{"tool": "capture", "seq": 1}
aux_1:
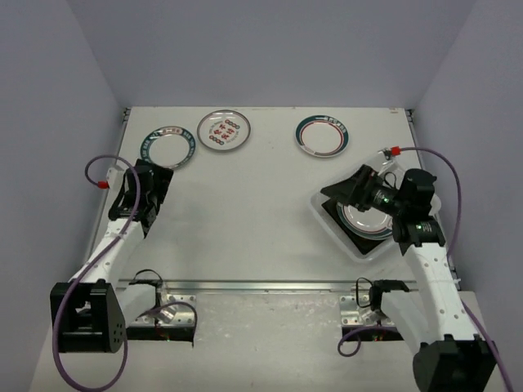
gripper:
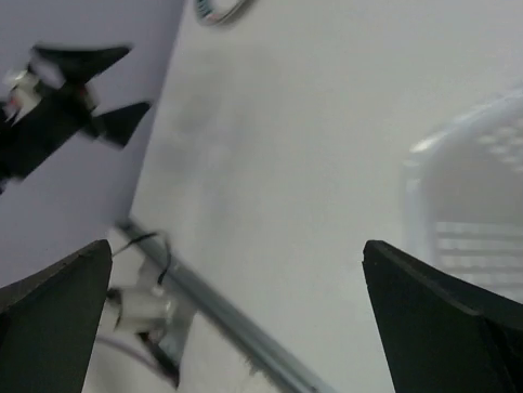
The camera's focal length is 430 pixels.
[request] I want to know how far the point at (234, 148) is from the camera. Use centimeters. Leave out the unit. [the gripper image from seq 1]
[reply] 60.0
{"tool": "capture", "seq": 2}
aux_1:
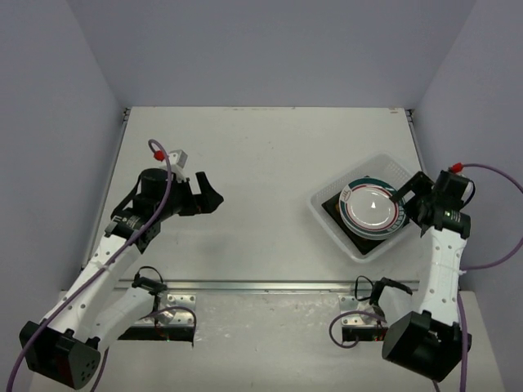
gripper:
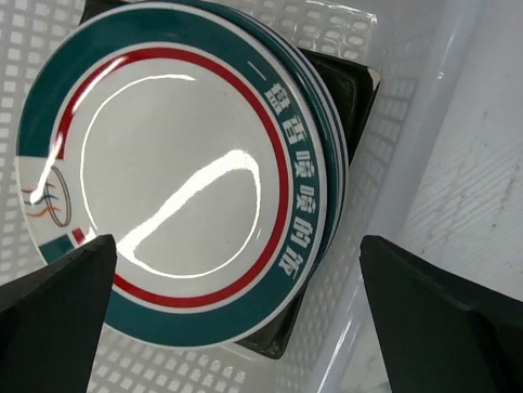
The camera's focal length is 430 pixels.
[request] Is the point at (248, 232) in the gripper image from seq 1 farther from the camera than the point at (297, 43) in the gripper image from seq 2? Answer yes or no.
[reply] yes
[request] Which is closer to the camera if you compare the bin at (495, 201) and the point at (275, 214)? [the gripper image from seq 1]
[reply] bin at (495, 201)
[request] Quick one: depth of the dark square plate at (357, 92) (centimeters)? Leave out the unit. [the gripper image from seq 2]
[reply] 24.4
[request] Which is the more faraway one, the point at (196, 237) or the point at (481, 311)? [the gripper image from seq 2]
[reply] point at (196, 237)
